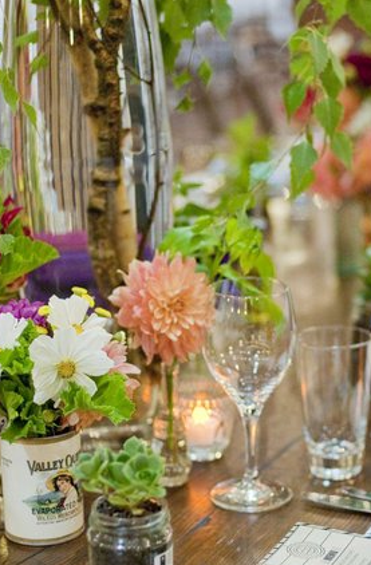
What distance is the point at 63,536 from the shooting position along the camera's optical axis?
1255 mm

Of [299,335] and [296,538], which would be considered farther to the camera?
[299,335]

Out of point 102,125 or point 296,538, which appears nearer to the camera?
point 296,538

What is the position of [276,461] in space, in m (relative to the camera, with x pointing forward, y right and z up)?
(1.46, 0.10, -0.20)

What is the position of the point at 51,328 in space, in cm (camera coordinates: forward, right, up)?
(124, -12, -4)

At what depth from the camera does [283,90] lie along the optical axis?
144 centimetres

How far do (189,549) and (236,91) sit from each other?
5354 mm

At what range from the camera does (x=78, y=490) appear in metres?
1.26

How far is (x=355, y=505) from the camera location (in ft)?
4.29

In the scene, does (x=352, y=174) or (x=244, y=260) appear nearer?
(x=244, y=260)

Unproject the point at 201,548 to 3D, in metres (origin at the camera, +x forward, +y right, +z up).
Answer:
(1.24, 0.02, -0.25)

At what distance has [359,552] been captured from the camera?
116 centimetres

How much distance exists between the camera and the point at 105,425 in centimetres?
149

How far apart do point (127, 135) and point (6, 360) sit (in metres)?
0.35

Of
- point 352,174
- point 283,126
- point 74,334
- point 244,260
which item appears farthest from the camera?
point 283,126

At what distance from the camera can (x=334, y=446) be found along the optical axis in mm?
1402

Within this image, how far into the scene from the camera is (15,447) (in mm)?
1218

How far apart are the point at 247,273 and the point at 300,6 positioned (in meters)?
0.29

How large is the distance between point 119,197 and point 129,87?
119 mm

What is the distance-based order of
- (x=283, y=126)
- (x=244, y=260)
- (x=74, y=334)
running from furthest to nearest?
1. (x=283, y=126)
2. (x=244, y=260)
3. (x=74, y=334)

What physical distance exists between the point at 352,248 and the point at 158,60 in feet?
3.12

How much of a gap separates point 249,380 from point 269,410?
1.04 ft

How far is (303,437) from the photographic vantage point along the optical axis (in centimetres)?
153
